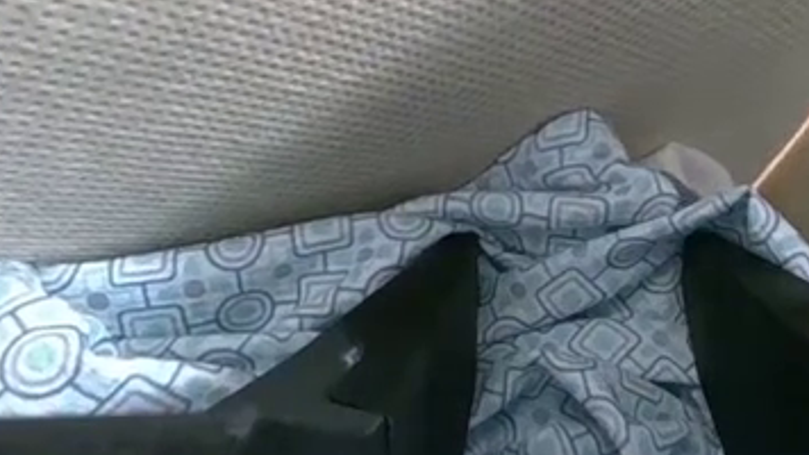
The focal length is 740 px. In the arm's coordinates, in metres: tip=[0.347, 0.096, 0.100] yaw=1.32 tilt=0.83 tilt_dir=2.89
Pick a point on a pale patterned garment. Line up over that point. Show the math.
Pale patterned garment: at (557, 271)
Spot straight below the gripper: (587, 261)
Offset right in the picture ~ -0.005 m
Offset up in the picture ~ -0.002 m
Picture right, in the arm's axes = (cos(yaw), sin(yaw)) = (cos(1.32), sin(1.32)) = (0.248, 0.969)
Picture up, in the arm's axes = (-sin(yaw), cos(yaw)) = (-0.969, 0.248)
Move = offset right * picture right + offset up * picture up = -0.005 * (0.248, 0.969) + (-0.002) * (-0.969, 0.248) = (0.001, -0.005) m
Target = tip + move = (0.347, 0.096) + (0.001, -0.005) = (0.348, 0.091) m
Distance to move = sqrt(0.001**2 + (-0.005)**2) = 0.005 m
Already lined up (within 0.02 m)? 0.005 < 0.02, so yes
